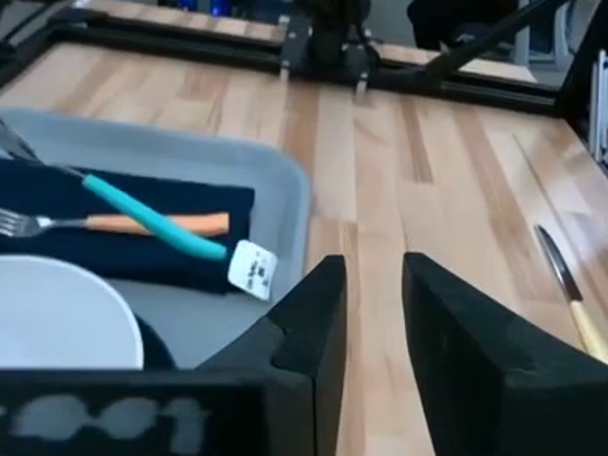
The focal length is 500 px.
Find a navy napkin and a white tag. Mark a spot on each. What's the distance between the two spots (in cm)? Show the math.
Navy napkin: at (28, 190), depth ≈ 42.0 cm
White tag: at (253, 262), depth ≈ 39.3 cm
Gap across the image ≈ 20.2 cm
Depth gap = 42.0 − 39.3 = 2.7 cm
Straight-line distance = √(gap across the image² + depth gap²) = √(20.2² + 2.7²) = 20.4 cm
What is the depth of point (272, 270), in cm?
39.9
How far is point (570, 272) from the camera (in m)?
0.464
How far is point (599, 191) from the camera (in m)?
0.592
